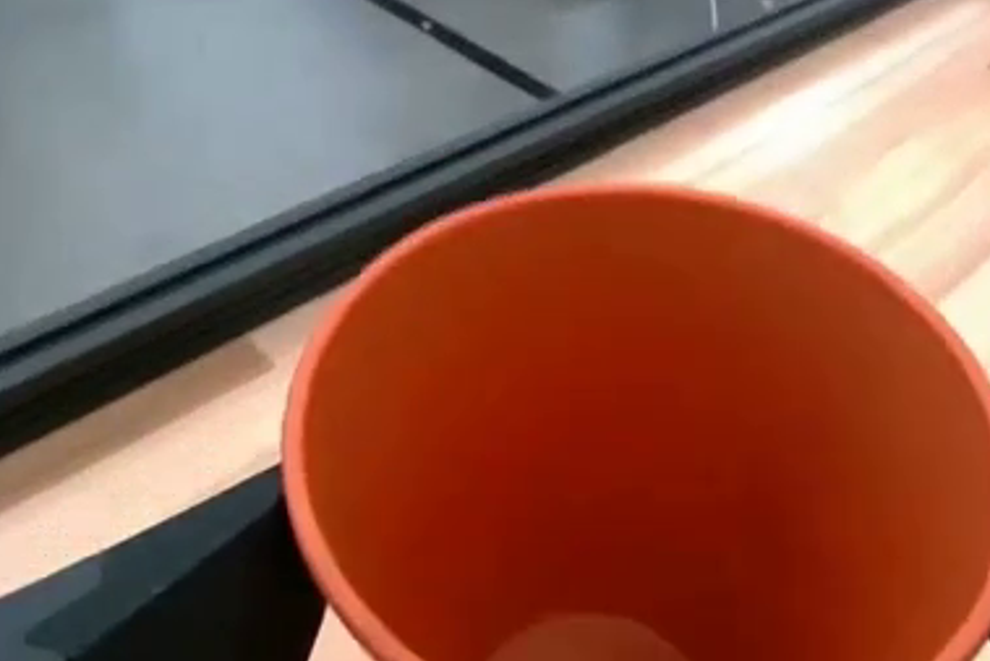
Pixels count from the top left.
gripper advance to level with the orange cup at (654, 476):
40 mm
